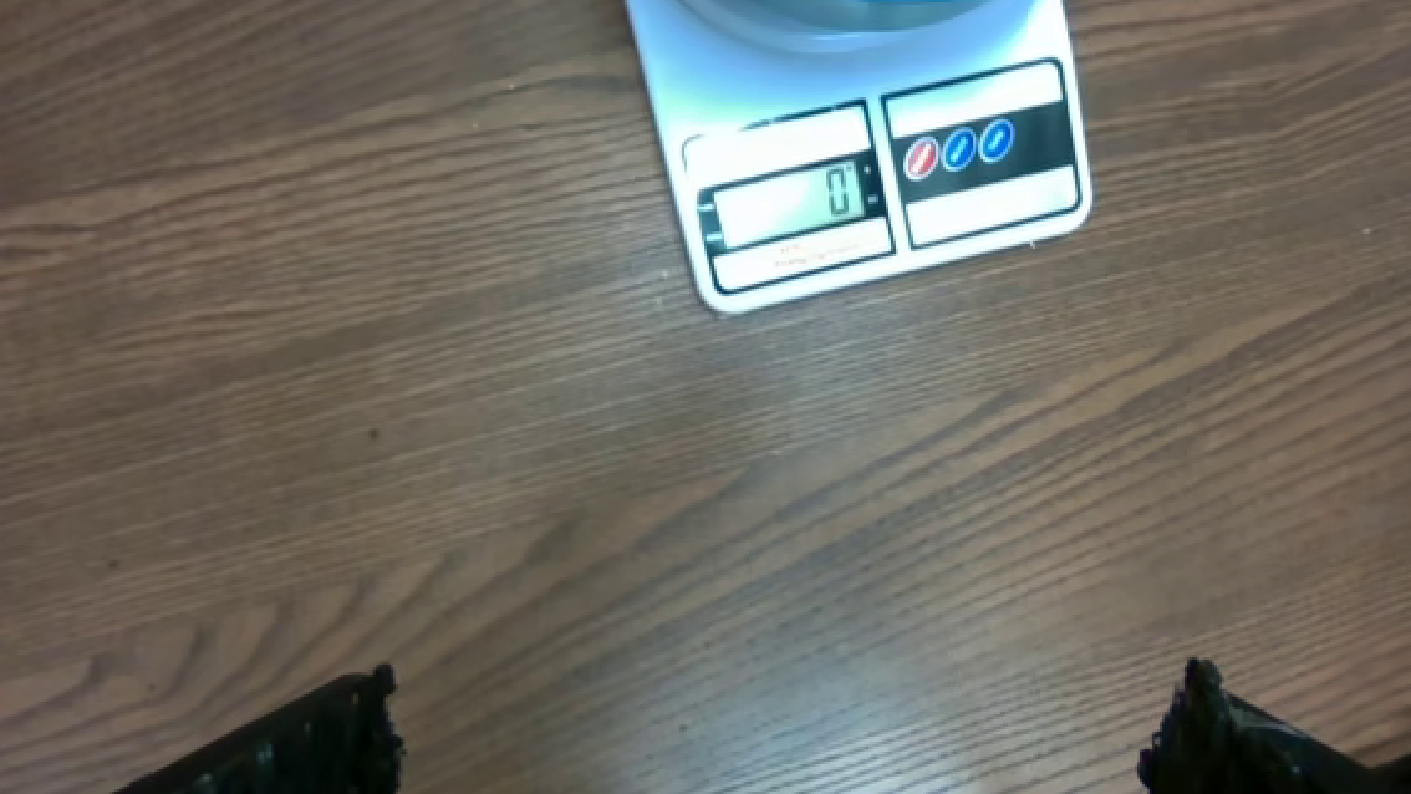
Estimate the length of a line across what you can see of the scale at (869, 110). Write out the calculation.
Real size ~ 15.2 cm
Opposite edges: (664, 154), (1071, 60)
Apparent size = sqrt((1071 - 664)**2 + (154 - 60)**2) = 418 px
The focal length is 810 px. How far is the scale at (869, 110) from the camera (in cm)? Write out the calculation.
Distance = focal length * real size / apparent size = 810 * 15.2 / 418 = 29.5 cm
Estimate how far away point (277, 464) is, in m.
0.30
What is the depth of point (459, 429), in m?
0.30
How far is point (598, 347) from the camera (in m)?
0.31
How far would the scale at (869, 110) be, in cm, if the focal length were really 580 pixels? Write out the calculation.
Distance = focal length * real size / apparent size = 580 * 15.2 / 418 = 21.1 cm
